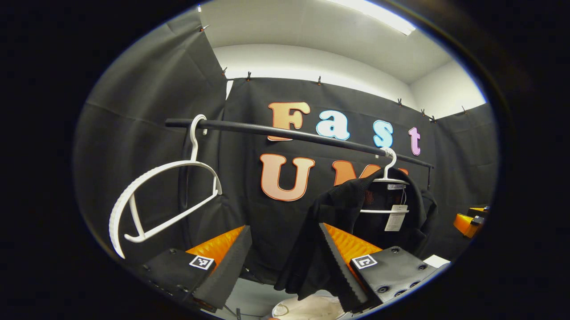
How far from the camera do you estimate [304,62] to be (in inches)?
41.72

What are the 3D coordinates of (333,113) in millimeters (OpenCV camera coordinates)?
(365, -413, 956)

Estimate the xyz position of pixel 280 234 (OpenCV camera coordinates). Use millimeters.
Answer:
(-30, 574, 888)

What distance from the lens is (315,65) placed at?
3.495 ft

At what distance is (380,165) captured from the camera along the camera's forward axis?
0.882m

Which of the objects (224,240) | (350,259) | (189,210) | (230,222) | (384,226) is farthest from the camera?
(230,222)

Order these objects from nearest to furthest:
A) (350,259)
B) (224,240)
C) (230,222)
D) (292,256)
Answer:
(350,259) < (224,240) < (292,256) < (230,222)

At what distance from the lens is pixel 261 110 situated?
0.965 m

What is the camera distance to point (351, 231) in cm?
30.7

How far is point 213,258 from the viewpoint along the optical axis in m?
0.070

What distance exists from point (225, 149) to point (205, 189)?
333 millimetres

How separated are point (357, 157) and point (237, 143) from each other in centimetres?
84.0

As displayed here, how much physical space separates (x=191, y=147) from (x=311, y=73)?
1.272 m

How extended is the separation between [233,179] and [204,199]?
10.22 inches

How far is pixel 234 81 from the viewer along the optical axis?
987mm

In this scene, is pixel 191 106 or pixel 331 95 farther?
pixel 331 95

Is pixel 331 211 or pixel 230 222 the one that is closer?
pixel 331 211

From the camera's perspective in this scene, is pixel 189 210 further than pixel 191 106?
No

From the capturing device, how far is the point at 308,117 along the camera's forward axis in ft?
3.150

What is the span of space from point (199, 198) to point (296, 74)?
4.306ft

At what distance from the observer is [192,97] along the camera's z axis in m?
0.545

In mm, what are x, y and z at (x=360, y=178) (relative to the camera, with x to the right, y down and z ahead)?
(205, 50, 342)

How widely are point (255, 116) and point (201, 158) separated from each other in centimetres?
50.8
